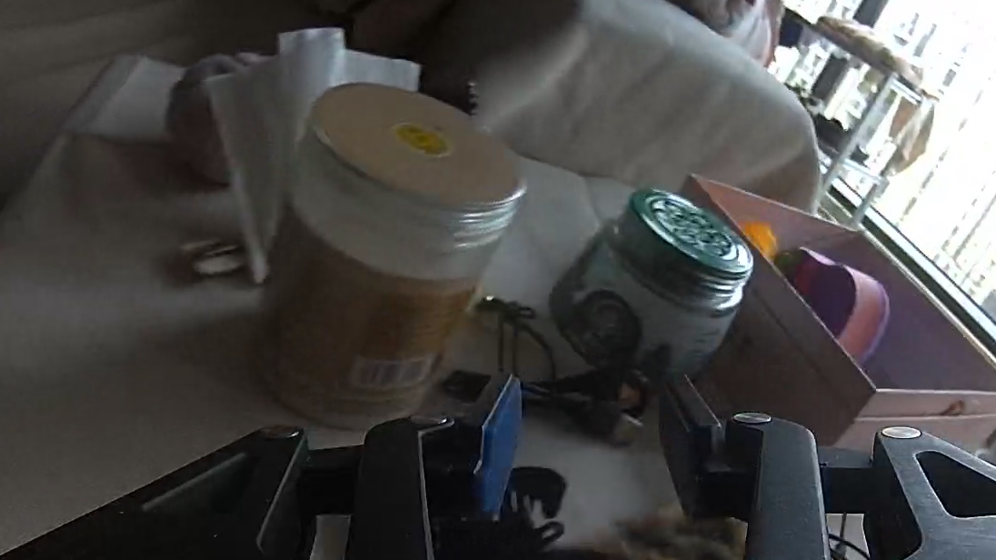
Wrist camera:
Operator: If this photo were rotated 180 degrees, which side would the sponge be on, left or right?
Robot: left
Operator: If the tall beige-lidded jar near (386,253) were moved halfway toward the sponge, would it then be left of the sponge in the camera's view?
Robot: yes
Operator: Tap the short green-lidded jar near (650,289) on its right side, camera view. Does the short green-lidded jar near (650,289) end up farther or closer, relative to the tall beige-lidded jar near (386,253)?
Robot: closer
Operator: Looking at a transparency of this image from its reverse side, is the short green-lidded jar near (650,289) to the left or right?
Robot: left
Operator: Assuming grippers parked at each side edge of the image and the closer one picks things up, will the left gripper pick up the box near (795,362)?
Robot: no
